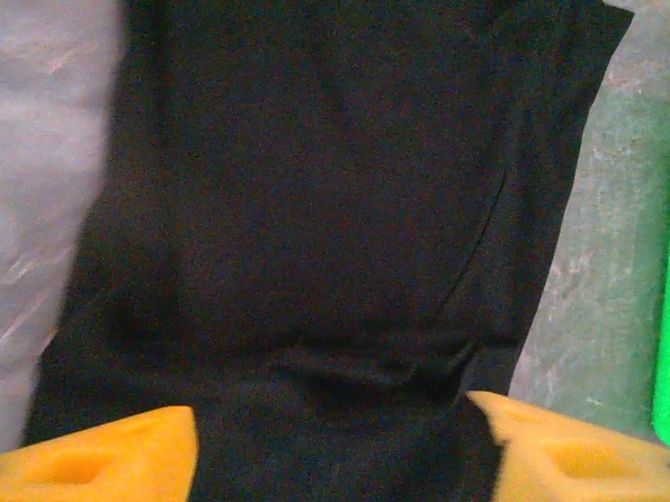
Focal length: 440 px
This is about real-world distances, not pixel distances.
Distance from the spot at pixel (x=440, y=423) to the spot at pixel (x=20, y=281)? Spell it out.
two hundred six millimetres
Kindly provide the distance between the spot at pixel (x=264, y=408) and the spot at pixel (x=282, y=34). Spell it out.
one hundred sixty millimetres
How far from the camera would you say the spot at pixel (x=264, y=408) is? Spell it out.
one hundred eighty-nine millimetres
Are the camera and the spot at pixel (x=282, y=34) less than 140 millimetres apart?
no
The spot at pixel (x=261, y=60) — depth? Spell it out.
one hundred eighty-three millimetres
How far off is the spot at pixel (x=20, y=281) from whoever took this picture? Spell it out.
one hundred forty-eight millimetres
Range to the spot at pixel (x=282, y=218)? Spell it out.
one hundred ninety-three millimetres
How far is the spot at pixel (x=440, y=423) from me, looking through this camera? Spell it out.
two hundred thirty-nine millimetres
